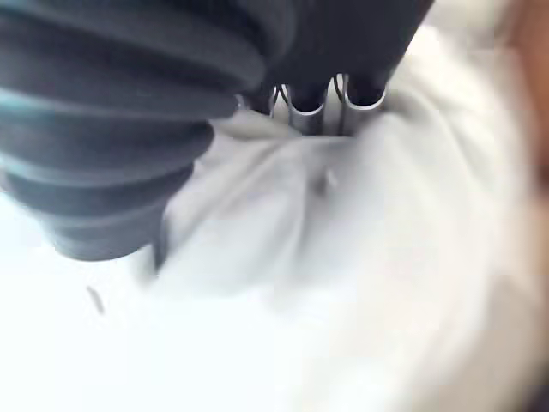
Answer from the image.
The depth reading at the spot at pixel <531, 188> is 184 millimeters.
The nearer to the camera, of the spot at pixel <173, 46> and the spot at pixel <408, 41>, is the spot at pixel <173, 46>.
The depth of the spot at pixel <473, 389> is 168 millimeters.
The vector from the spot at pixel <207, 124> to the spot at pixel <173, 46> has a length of 21 millimeters.
